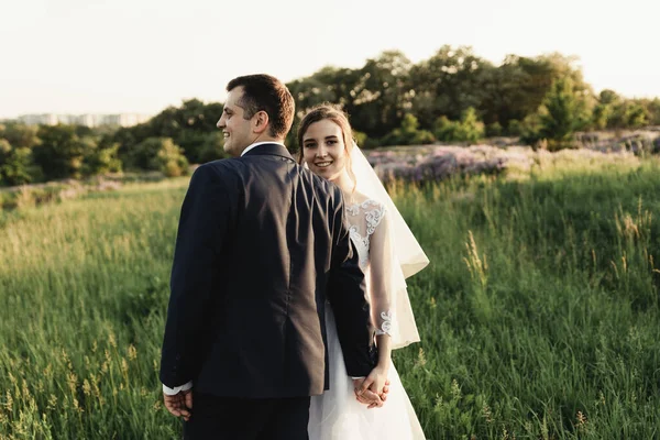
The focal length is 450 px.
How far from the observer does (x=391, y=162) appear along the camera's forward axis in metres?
11.6

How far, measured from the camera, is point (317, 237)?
1.81 m

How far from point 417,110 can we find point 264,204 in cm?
4934

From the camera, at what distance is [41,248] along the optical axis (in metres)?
7.31

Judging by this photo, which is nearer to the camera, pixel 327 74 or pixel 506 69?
pixel 506 69

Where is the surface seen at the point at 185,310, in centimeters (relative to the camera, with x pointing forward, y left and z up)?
(155, 49, -31)

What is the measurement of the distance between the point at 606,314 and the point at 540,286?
675mm

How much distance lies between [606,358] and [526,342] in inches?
19.9

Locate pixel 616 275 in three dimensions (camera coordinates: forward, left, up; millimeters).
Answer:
(4289, -2704, -524)

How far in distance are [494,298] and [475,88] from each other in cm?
4882

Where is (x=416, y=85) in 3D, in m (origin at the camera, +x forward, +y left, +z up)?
(53.72, -10.21, 15.93)

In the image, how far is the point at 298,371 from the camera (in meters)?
1.69

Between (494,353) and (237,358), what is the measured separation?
2282 mm

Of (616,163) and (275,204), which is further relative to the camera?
(616,163)

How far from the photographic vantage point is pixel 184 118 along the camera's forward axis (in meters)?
62.2

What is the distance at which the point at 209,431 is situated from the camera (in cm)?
163

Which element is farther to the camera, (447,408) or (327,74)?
(327,74)

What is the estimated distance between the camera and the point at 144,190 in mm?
17250

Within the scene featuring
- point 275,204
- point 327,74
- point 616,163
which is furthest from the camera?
point 327,74

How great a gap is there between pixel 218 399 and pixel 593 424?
6.29ft

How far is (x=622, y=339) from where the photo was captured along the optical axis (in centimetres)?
324

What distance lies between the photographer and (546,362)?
303 cm

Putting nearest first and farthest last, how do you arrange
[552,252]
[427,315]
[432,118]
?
[427,315] < [552,252] < [432,118]
